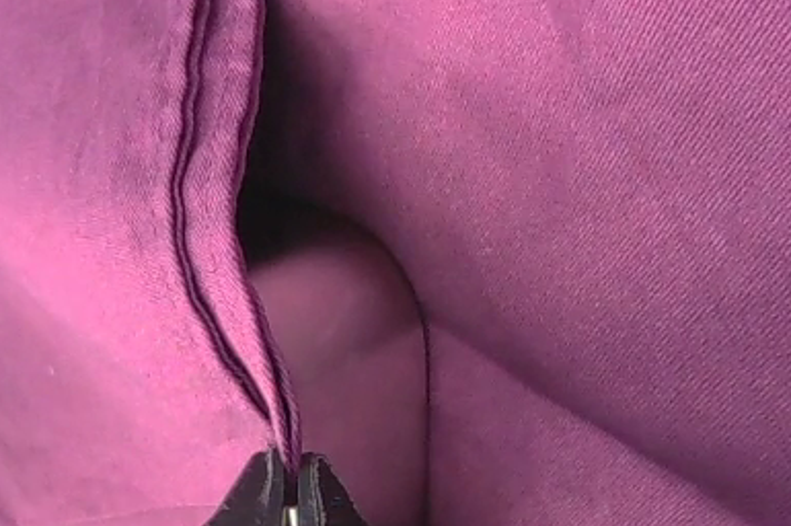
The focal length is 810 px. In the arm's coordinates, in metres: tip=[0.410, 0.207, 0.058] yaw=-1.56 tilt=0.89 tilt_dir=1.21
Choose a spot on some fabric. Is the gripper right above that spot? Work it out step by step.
Fabric: at (623, 109)
Spot straight below the gripper: (480, 364)
Gap right in the image ≈ 0.024 m
Gap up in the image ≈ 0.062 m
Image right, in the arm's axes = (cos(yaw), sin(yaw)) = (cos(-1.56), sin(-1.56)) = (0.011, -1.000)
Image up, in the arm's axes = (-sin(yaw), cos(yaw)) = (1.000, 0.011)
Move = gap right · image right + gap up · image up = 0.024 · (0.011, -1.000) + 0.062 · (1.000, 0.011) = (0.062, -0.023) m
Goal = tip + move = (0.410, 0.207) + (0.062, -0.023) = (0.472, 0.184) m
Length of the move = √(0.062² + (-0.023)²) = 0.066 m
Lined up (within 0.02 m)? 0.066 ≥ 0.02, so no
